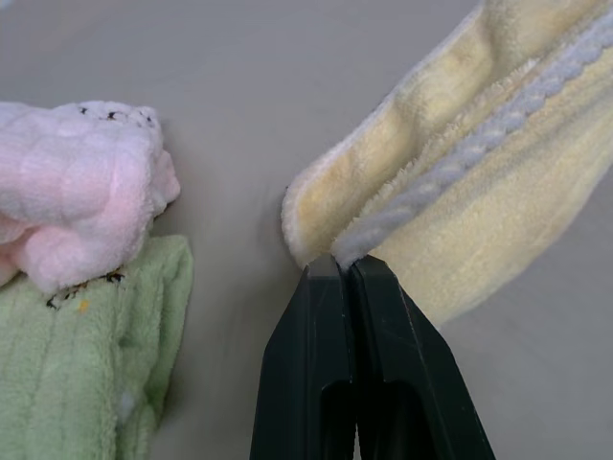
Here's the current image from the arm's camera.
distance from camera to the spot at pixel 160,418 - 0.176 m
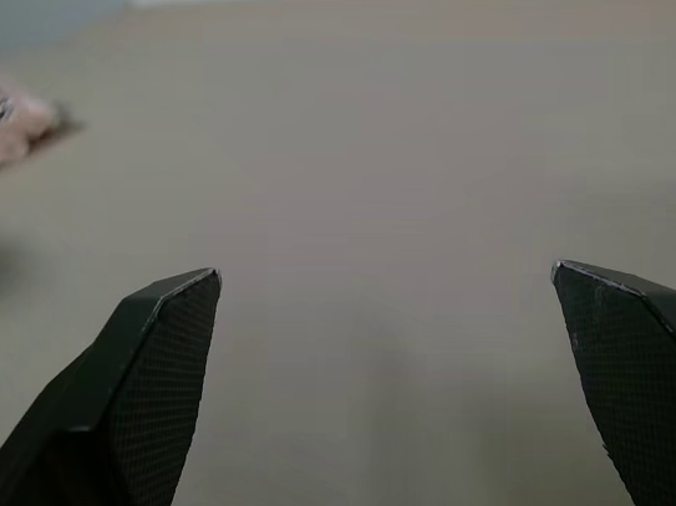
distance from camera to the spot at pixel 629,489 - 0.076 m
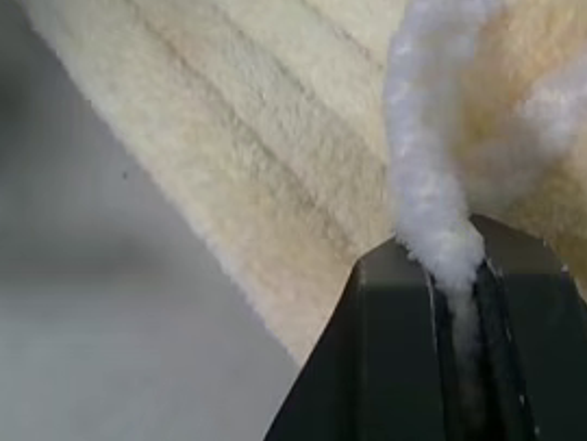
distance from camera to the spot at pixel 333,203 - 0.115 m
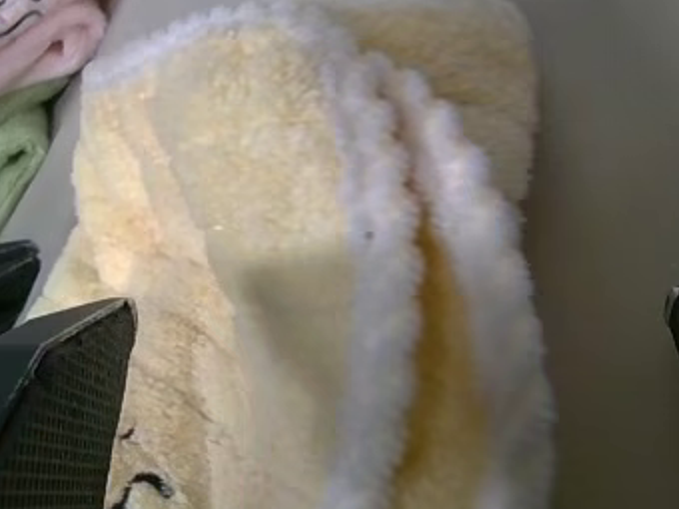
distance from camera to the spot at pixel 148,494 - 0.134 m
